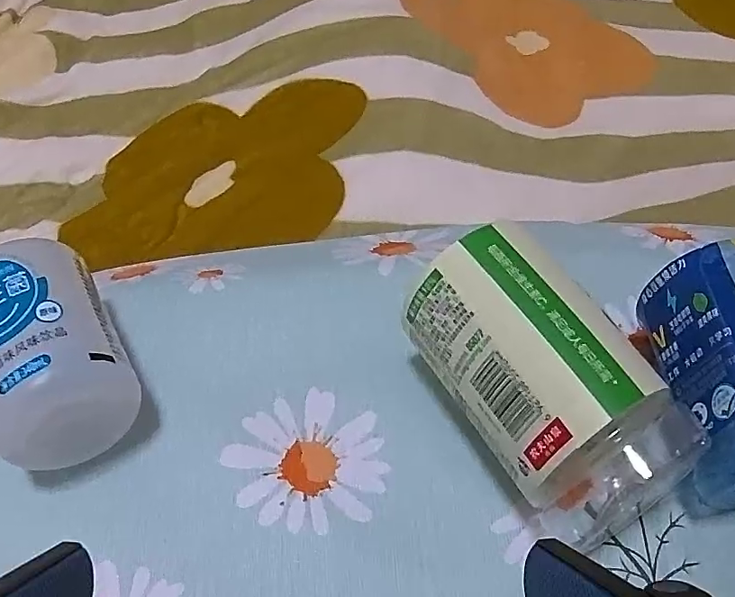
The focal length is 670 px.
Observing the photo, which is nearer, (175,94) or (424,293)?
(424,293)

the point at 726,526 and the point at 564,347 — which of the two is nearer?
the point at 564,347

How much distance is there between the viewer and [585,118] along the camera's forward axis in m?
0.66

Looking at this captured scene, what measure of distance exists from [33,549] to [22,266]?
0.11 m

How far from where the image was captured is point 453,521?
9.16 inches

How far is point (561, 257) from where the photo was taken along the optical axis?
0.31 meters

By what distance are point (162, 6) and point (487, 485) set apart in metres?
0.80

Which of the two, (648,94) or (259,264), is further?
(648,94)

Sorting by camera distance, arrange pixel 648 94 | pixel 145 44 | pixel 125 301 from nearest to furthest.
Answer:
pixel 125 301, pixel 648 94, pixel 145 44

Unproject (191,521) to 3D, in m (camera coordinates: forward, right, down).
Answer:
(0.232, -0.065, 0.082)

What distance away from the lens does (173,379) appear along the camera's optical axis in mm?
268

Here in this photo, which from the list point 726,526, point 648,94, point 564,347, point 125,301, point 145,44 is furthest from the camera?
point 145,44

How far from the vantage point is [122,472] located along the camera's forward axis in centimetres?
24.3

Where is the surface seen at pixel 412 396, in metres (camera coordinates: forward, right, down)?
(0.264, 0.018, 0.038)

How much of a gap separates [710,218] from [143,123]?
0.55 metres

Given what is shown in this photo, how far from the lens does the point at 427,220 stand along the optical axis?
0.53 meters

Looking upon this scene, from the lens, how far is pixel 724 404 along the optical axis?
207 mm

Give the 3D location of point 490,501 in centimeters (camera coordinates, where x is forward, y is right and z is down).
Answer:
(23.7, 4.6, 7.3)

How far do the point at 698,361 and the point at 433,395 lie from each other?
10.4 cm

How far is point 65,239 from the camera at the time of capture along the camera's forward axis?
57.4 cm

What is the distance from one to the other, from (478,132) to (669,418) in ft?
1.45

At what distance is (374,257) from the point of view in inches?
12.52

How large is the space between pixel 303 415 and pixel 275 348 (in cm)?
3.4
